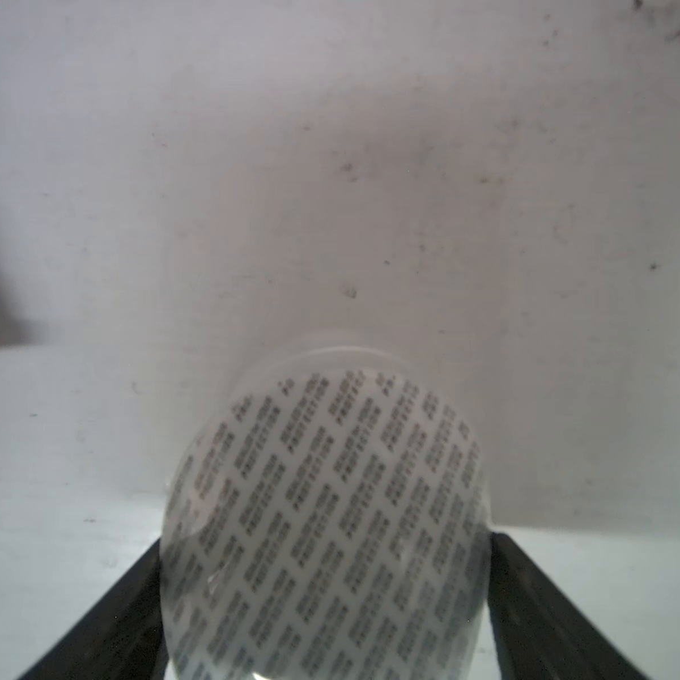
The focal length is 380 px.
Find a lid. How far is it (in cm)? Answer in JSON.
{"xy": [329, 530], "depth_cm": 7.3}
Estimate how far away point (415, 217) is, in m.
0.095
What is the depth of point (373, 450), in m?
0.077
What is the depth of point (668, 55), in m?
0.089
